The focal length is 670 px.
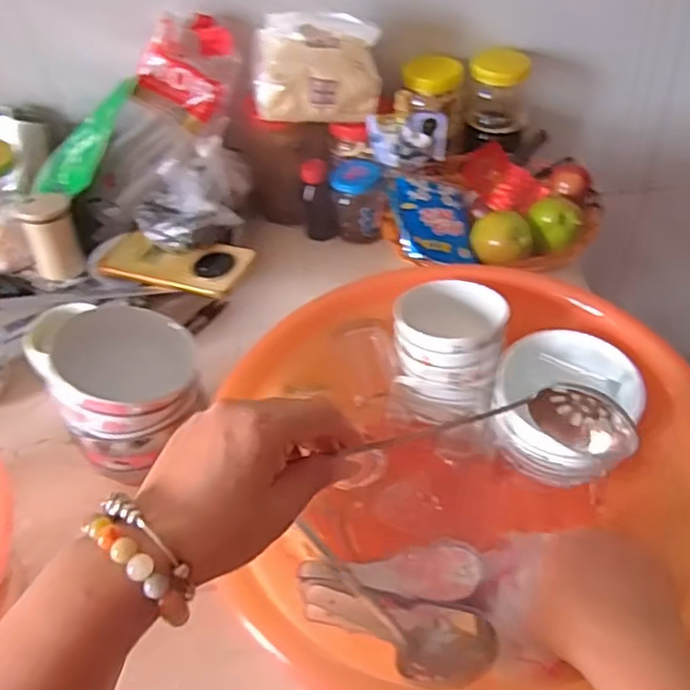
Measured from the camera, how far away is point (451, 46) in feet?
2.813

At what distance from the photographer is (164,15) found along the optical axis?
80.3cm

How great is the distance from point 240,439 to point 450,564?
0.786 feet

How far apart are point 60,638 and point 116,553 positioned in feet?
0.119

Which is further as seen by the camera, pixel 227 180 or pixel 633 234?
pixel 633 234

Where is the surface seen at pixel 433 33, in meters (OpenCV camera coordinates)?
(0.114, -0.398, 0.844)

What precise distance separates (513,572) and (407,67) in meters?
0.623

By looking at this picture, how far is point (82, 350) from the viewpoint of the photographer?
613mm

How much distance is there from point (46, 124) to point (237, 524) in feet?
2.491

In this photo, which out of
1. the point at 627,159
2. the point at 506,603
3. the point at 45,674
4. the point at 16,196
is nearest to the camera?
the point at 45,674

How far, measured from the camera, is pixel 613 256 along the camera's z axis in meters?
1.086

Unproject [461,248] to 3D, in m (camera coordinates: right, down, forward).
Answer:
(0.136, -0.112, 0.761)

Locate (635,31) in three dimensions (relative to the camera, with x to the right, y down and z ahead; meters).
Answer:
(0.383, -0.413, 0.845)

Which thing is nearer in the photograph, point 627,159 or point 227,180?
point 227,180

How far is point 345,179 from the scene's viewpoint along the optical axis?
2.658 feet

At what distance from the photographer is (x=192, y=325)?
0.789 metres

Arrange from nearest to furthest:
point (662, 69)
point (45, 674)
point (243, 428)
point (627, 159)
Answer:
point (45, 674) < point (243, 428) < point (662, 69) < point (627, 159)

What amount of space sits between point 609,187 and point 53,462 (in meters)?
0.846

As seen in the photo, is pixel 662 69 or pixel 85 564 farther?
pixel 662 69

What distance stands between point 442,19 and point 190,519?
2.461 feet

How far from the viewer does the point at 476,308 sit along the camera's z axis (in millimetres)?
566

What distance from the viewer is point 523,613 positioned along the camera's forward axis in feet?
1.451

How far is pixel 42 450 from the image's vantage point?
710mm
